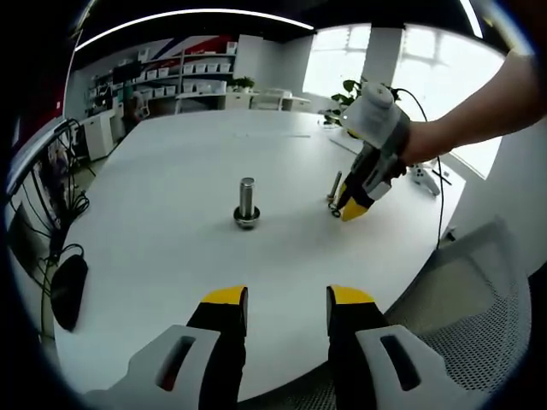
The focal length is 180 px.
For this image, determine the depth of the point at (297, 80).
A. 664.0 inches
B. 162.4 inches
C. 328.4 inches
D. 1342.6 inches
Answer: B
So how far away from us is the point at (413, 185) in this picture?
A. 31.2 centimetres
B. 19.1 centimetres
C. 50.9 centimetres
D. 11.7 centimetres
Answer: C
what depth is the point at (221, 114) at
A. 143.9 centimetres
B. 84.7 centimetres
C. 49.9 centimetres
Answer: B
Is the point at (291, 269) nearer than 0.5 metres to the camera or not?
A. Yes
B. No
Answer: A
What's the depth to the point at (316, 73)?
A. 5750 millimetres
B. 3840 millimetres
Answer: B
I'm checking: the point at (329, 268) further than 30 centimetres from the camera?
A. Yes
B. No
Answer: B
